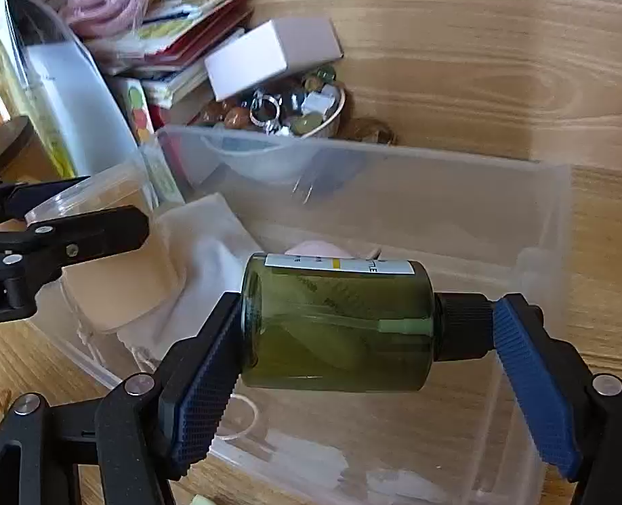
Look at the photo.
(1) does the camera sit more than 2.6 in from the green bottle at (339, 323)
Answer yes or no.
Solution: yes
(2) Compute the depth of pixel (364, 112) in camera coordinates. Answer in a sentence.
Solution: From where the picture was taken, pixel (364, 112) is about 12.7 in away.
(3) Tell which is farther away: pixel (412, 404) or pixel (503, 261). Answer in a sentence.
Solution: Of pixel (412, 404) and pixel (503, 261), the one farther from the camera is pixel (503, 261).
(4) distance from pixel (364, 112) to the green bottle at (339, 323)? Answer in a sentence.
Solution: The distance separating pixel (364, 112) and the green bottle at (339, 323) is roughly 10.2 in.
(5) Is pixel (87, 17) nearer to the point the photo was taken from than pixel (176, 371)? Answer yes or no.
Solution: no
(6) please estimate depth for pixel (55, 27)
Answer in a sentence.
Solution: Relative to the camera, pixel (55, 27) sits at a depth of 8.8 in.
